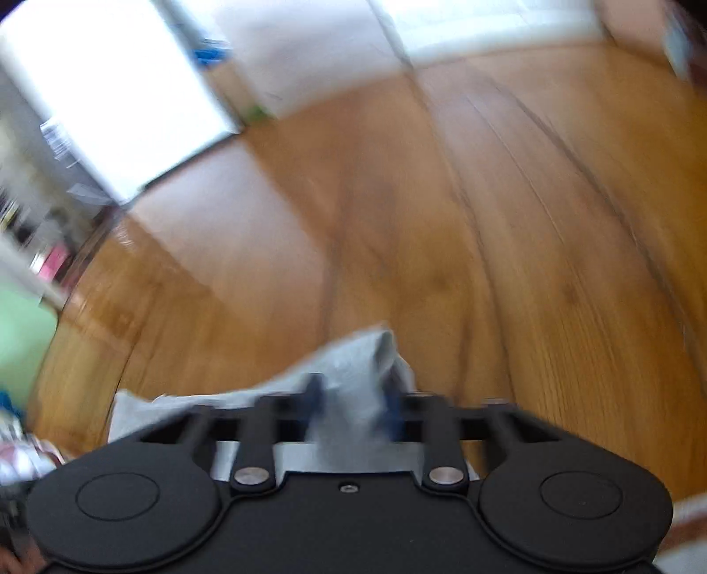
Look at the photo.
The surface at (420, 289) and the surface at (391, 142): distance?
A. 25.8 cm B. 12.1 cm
A
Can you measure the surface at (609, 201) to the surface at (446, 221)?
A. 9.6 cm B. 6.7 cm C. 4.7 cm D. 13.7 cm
D
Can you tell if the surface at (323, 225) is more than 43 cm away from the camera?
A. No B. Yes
A
